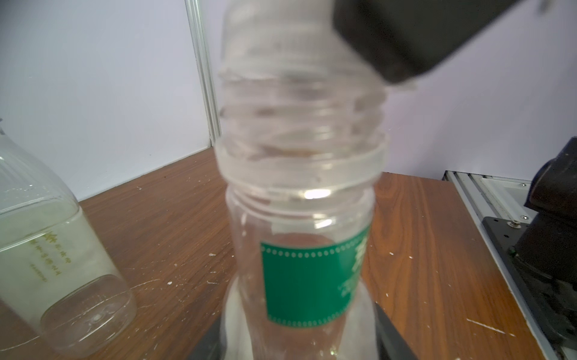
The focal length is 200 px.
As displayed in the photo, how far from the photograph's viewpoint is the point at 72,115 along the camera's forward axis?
0.40 m

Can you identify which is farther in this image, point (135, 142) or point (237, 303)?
point (135, 142)

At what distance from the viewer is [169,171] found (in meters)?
0.53

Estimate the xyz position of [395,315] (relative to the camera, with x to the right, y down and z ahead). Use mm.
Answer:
(111, 116, 211)

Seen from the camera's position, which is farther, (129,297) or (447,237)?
(447,237)

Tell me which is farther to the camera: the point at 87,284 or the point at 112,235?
the point at 112,235

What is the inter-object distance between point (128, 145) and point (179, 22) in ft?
1.15

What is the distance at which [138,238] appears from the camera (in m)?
0.31

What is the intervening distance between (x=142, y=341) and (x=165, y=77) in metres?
0.59

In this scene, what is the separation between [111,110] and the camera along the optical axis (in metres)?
0.45

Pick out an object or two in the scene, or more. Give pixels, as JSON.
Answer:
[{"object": "green label", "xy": [309, 283]}]

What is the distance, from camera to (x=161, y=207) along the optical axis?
383 millimetres

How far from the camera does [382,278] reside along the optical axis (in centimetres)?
24.8

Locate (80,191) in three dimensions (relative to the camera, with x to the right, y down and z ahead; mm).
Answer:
(-437, -10, 423)

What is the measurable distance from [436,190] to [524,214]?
0.13 metres

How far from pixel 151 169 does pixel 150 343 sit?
1.585 ft

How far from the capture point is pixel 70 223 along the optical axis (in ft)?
0.49

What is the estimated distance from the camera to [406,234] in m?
0.32
